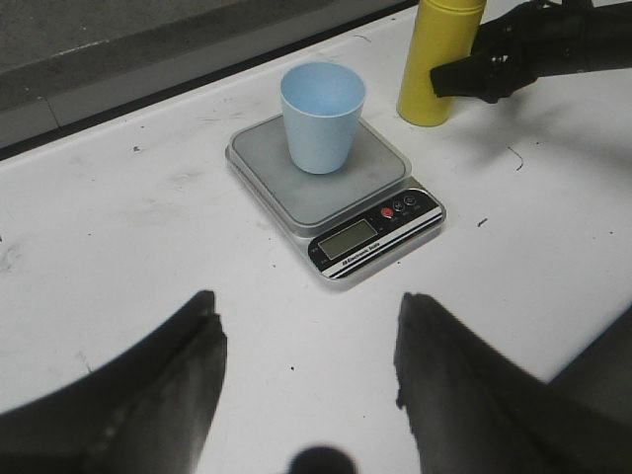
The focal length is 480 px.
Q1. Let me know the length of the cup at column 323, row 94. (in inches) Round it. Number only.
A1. 4

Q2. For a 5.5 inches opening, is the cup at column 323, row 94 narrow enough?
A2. Yes

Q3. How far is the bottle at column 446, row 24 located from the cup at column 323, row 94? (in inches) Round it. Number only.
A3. 5

